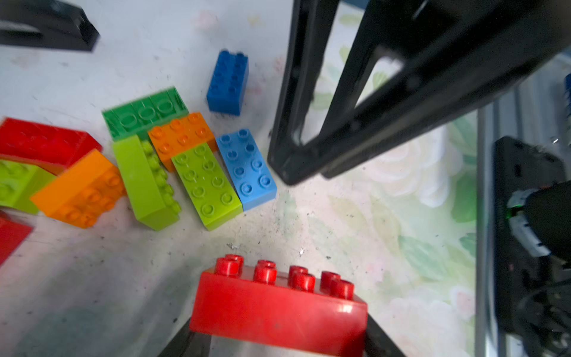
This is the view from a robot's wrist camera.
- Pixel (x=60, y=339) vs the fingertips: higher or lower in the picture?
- Pixel (x=60, y=339) is lower in the picture.
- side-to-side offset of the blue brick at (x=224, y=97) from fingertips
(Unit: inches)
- Should be 2.0 in left.
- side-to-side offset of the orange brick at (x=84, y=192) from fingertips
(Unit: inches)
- Should be 5.2 in left.
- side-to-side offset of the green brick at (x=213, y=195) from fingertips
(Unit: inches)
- Should be 2.0 in left.
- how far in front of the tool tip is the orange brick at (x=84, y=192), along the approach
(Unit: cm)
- Around 5.9 cm forward.
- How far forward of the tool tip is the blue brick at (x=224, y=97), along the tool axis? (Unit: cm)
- Approx. 14.6 cm.
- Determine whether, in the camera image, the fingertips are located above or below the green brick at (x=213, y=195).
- In the camera image, the fingertips are below the green brick at (x=213, y=195).
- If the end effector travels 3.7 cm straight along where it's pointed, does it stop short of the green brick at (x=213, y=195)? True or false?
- True.
